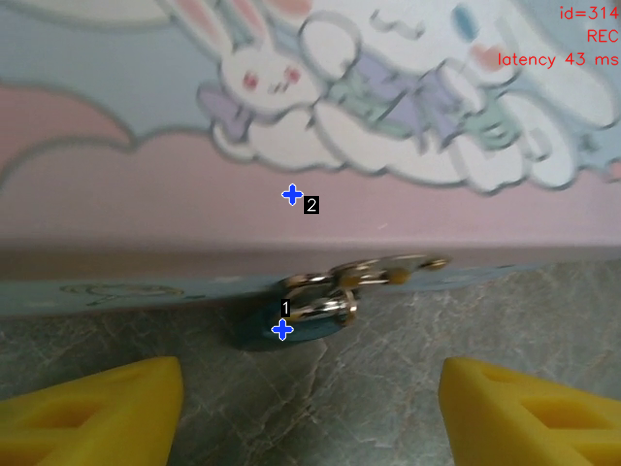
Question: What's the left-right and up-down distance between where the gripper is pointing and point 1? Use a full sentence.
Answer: Depth aside, aligning with point 1 needs a move of 0.7 centimetres left and 1.4 centimetres up.

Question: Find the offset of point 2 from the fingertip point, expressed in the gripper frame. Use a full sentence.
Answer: To land the fingertips on point 2, translate the gripper 0.3 centimetres left, 5.5 centimetres up and 2.3 centimetres back.

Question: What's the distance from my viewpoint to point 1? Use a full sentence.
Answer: In camera coordinates, point 1 has a depth of 8.8 centimetres.

